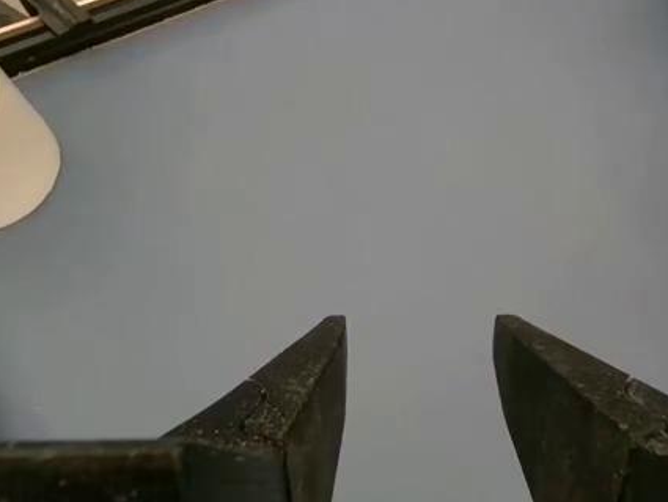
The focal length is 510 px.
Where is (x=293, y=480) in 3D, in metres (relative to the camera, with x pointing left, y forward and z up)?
(0.005, 0.063, -0.028)

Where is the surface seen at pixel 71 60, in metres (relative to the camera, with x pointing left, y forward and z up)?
(0.193, 0.389, 0.140)

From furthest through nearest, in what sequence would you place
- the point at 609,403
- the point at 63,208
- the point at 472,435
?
the point at 63,208 → the point at 472,435 → the point at 609,403

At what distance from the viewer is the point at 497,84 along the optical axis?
39.5 centimetres

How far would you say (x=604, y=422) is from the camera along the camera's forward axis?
62mm

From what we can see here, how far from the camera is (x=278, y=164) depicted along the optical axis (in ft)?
1.19

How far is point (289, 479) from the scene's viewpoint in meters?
0.06

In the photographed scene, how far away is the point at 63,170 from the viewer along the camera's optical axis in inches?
14.09

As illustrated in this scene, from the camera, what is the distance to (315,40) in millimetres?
404

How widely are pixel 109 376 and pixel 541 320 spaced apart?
0.27 m

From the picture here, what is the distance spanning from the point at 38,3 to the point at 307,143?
0.21 meters

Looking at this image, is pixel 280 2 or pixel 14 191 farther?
pixel 280 2

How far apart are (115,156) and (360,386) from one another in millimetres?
228

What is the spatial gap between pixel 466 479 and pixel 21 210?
1.057 feet

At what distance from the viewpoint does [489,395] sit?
1.020 feet

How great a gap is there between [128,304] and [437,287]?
0.20 meters

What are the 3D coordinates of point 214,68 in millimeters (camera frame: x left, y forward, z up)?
(89, 391, 138)

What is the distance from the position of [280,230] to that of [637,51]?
34.2cm

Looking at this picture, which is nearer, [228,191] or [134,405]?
[134,405]

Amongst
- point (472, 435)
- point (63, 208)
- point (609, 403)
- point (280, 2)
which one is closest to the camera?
point (609, 403)

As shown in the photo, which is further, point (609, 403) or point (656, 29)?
point (656, 29)

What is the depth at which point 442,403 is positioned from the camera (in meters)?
0.31

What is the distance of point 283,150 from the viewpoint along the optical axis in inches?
14.47
